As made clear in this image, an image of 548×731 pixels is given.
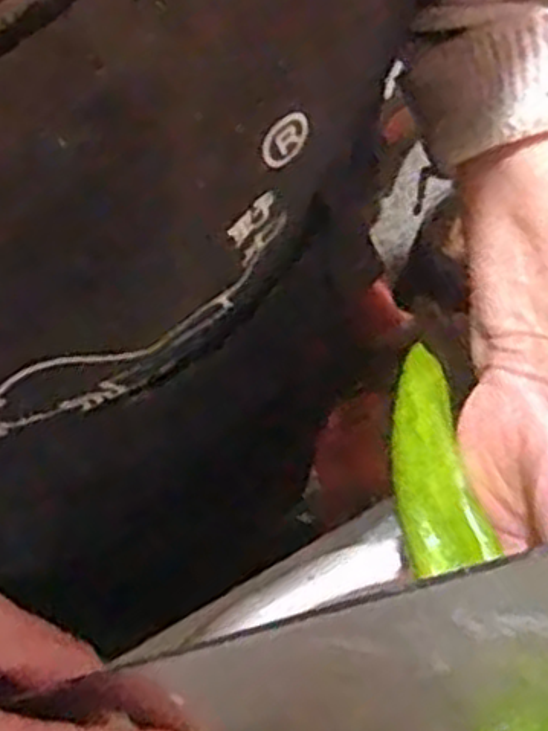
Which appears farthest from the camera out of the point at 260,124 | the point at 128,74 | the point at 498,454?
the point at 498,454

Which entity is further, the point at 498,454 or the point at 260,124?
the point at 498,454

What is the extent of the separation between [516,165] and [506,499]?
9.6cm

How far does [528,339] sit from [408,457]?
53 mm

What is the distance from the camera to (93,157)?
0.20 m

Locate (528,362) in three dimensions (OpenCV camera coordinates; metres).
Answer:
(0.072, -0.001, 0.282)

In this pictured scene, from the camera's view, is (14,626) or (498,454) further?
(498,454)

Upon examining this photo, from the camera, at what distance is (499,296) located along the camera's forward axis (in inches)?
11.52

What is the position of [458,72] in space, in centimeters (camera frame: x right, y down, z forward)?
(5.3, -8.4, 29.0)

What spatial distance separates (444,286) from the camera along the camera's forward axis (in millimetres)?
555

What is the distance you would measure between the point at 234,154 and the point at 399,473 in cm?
11.8

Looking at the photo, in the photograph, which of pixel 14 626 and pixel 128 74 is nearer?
pixel 128 74

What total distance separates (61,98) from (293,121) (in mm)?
75

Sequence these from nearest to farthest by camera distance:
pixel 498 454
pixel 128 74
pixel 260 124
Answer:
pixel 128 74
pixel 260 124
pixel 498 454

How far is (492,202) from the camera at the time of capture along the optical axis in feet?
0.96

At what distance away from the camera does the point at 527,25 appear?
27.2cm

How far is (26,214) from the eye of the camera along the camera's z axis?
206 millimetres

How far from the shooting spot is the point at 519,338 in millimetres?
286

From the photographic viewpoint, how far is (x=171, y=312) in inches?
10.40

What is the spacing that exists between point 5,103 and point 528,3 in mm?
155

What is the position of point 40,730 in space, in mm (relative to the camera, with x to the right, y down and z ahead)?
(-52, 81, 231)

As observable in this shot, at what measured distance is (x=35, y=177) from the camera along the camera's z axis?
0.20 meters

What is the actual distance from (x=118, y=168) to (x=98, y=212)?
0.45 inches
